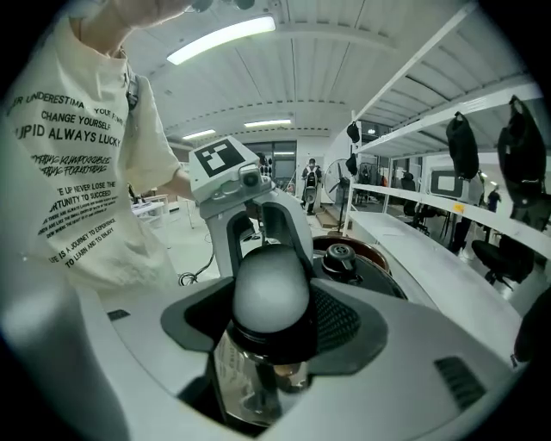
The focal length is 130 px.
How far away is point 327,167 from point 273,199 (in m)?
4.660

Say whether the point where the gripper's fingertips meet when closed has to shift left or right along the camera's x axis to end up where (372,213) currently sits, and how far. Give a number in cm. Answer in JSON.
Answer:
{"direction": "right", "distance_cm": 134.1}

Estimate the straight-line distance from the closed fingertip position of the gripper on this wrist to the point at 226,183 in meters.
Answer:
0.123

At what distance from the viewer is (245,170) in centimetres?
15.2

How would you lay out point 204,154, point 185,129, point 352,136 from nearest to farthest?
point 204,154 < point 352,136 < point 185,129

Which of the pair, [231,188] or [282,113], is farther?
[282,113]

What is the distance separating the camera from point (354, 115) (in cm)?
125.5

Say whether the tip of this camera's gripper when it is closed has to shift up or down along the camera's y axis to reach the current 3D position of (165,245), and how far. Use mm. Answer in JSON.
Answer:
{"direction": "down", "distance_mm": 465}

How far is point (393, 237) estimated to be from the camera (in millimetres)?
843

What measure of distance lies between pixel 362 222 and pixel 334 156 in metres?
3.717

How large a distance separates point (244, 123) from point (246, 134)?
1.816 m

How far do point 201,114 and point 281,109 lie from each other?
6.985 ft

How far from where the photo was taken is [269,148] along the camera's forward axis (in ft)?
15.676

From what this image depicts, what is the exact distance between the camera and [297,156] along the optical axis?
4.438 metres

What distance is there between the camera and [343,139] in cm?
356.5

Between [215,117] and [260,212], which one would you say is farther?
[215,117]

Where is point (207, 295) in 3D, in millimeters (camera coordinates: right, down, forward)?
(-37, 44, 61)

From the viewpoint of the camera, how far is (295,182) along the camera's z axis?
185.87 inches

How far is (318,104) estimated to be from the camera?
2.385 metres

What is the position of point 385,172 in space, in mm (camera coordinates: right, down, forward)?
(4229, -1682, 3890)

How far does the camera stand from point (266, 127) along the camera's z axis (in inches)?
158.33

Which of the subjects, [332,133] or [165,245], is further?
[332,133]

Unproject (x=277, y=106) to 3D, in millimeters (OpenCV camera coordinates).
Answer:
(104, -2670, 2581)

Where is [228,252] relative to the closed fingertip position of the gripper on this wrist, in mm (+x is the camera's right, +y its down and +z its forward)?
(-40, -16, 24)

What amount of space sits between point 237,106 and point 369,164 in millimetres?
4674

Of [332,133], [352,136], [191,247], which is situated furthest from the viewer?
[332,133]

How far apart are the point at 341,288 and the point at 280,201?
0.122 m
